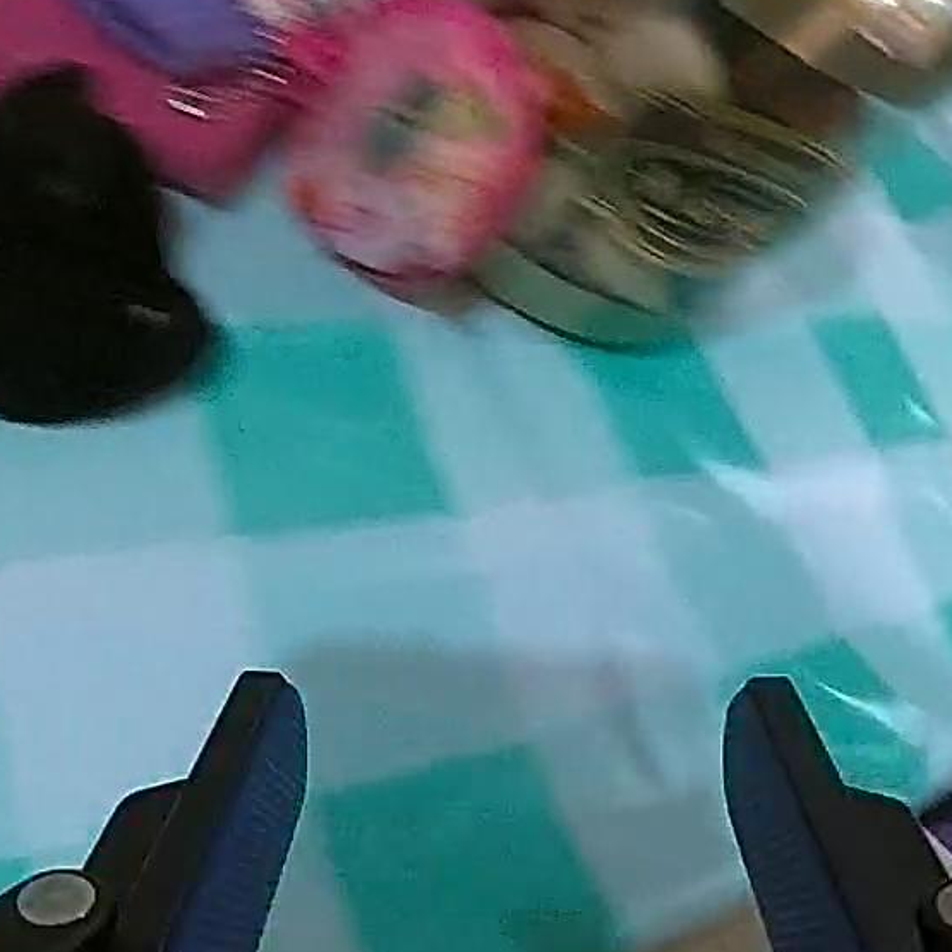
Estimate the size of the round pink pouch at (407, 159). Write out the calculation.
Actual size ≈ 7.3 cm
Edges: (355, 272), (479, 6)
Size in pixels = √((479 − 355)² + (272 − 6)²) = 293 px
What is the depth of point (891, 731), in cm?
27.7
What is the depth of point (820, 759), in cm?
9.8
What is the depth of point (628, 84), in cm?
23.6
